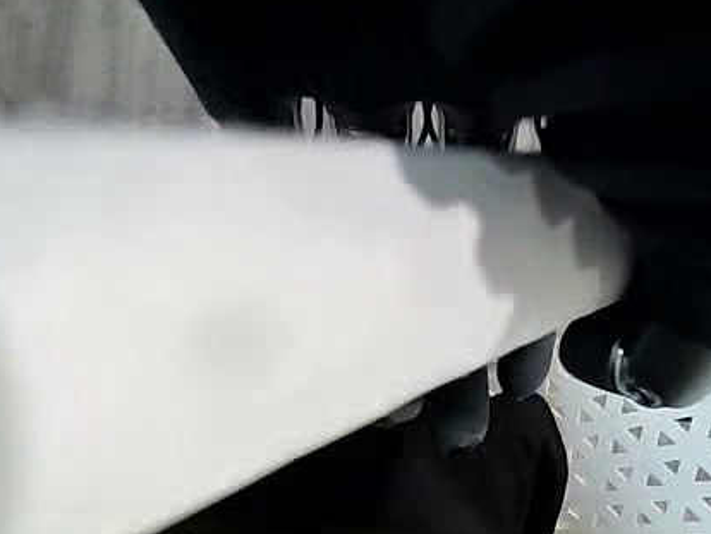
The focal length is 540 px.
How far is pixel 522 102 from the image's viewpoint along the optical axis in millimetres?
64

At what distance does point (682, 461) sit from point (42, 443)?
0.23m

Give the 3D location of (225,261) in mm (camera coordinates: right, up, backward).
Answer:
(-12, 0, -52)

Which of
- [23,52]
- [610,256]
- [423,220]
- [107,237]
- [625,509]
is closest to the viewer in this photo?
[107,237]

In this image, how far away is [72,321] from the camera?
46 mm

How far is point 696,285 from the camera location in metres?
0.07

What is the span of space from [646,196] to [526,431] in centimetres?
17.0

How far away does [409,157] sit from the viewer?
0.07 metres

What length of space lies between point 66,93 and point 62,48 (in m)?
0.06

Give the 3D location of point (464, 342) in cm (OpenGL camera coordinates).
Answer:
(1.6, -1.1, -7.6)

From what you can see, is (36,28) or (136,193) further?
(36,28)

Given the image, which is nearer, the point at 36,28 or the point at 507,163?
the point at 507,163

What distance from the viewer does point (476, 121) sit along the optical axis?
0.261ft

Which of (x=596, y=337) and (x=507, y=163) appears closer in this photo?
(x=507, y=163)

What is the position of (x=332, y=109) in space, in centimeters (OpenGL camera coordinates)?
(-0.3, 2.3, -8.7)

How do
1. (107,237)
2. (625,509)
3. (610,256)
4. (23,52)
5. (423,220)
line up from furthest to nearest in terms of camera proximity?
(23,52) > (625,509) > (610,256) > (423,220) > (107,237)

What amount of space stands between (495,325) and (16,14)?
2.743 ft

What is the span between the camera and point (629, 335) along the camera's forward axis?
9.5 cm

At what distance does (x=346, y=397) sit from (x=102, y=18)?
0.88m

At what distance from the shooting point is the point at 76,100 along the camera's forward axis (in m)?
0.76

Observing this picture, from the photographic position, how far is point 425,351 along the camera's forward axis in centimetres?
7.1

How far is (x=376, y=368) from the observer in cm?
6.6

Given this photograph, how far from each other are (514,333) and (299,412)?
4.0 centimetres
